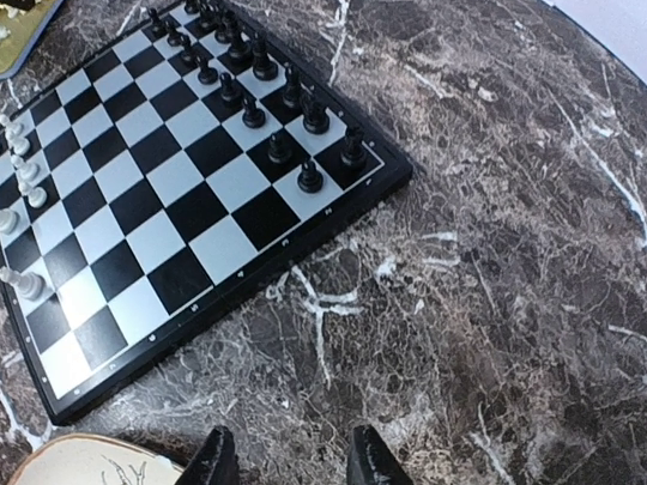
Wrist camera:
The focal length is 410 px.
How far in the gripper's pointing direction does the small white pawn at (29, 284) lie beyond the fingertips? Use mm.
About 139 millimetres.
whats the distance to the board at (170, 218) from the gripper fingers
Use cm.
About 18.9 centimetres.
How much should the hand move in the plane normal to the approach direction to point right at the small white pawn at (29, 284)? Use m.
Left: 0.179 metres / down: 0.045 metres.
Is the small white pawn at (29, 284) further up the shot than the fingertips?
Yes.
